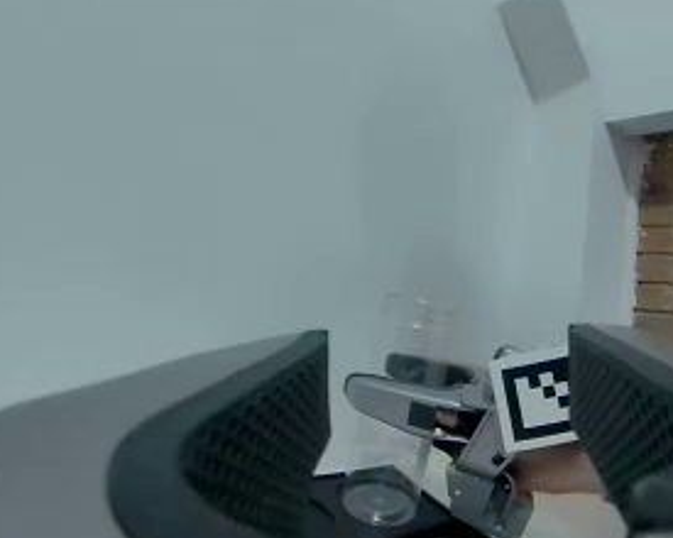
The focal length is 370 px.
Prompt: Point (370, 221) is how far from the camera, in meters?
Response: I'd say 0.534 m.

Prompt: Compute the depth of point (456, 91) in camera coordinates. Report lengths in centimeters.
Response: 56.6 cm, roughly.

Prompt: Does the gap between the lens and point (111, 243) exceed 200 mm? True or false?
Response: true

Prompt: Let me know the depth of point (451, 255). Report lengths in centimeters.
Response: I'd say 60.3 cm.

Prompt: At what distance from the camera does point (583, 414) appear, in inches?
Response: I'd say 3.3 in.

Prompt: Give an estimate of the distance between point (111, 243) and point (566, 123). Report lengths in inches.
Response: Looks like 29.2 in.

